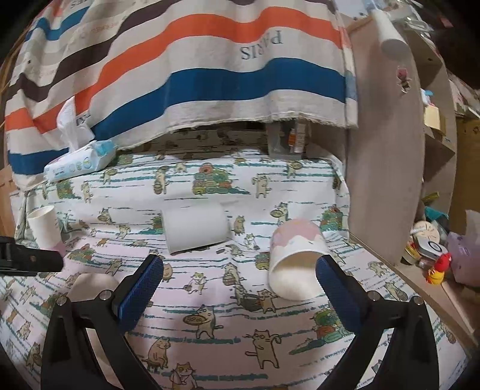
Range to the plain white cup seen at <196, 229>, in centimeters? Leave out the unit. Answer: 29.7
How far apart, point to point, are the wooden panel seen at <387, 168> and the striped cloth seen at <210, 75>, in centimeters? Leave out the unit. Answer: 36.1
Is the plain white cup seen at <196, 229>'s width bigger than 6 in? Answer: No.
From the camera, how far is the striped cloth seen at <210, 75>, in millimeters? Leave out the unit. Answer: 271
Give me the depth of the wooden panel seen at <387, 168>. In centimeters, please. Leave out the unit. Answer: 25.0
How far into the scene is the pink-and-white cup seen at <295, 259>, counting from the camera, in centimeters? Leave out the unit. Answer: 23.7
